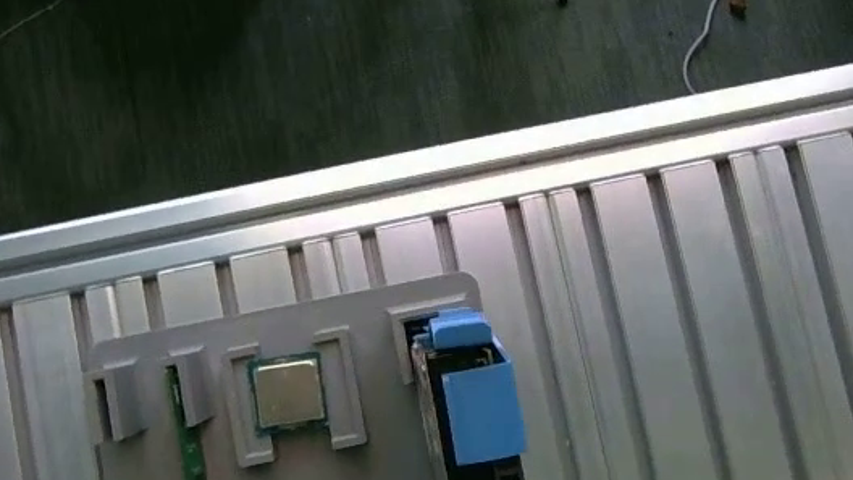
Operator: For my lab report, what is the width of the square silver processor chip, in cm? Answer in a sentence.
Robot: I'd estimate 3.3cm.
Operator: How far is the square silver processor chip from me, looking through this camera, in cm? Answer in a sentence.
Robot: It's roughly 31.4cm from the lens.
